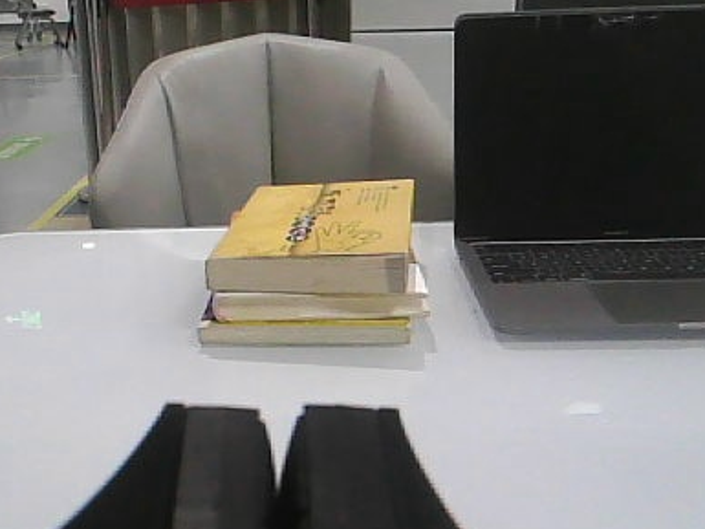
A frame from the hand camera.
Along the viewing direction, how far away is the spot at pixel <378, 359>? approx. 24.5 inches
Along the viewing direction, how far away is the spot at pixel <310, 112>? approx. 46.5 inches
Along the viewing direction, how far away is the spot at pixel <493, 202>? approx. 33.1 inches
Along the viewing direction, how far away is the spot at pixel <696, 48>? approx. 32.4 inches
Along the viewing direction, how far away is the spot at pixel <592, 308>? approx. 26.9 inches
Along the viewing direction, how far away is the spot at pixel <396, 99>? approx. 46.0 inches
